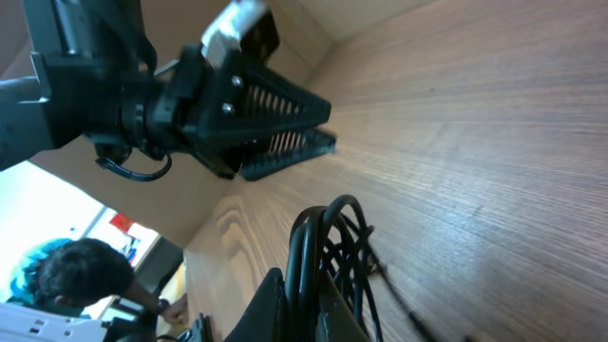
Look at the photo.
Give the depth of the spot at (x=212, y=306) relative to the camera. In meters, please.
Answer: 0.569 m
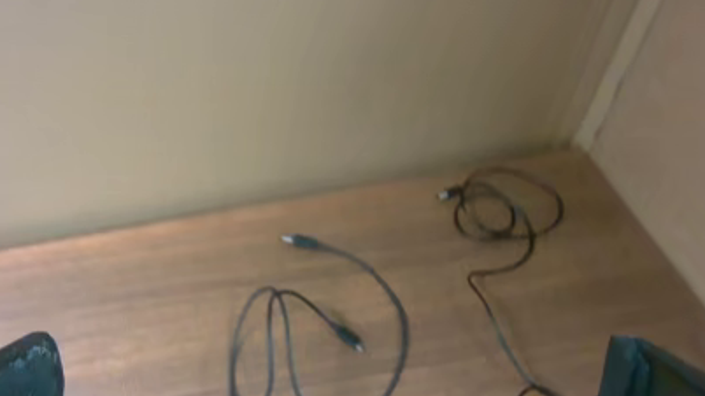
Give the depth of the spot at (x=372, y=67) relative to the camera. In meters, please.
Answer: 0.631 m
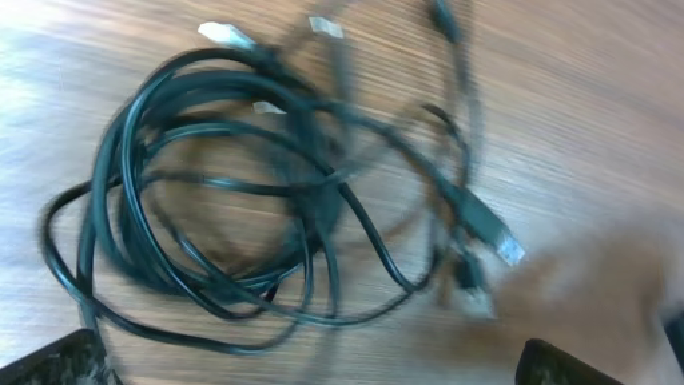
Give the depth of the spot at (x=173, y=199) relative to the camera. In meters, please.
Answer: 0.167 m
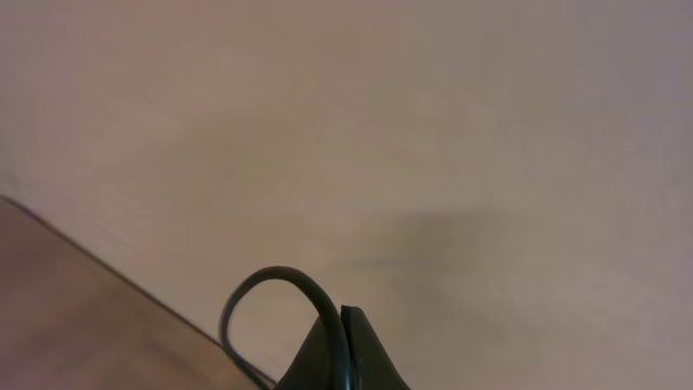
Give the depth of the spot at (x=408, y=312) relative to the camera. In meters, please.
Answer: 0.250 m
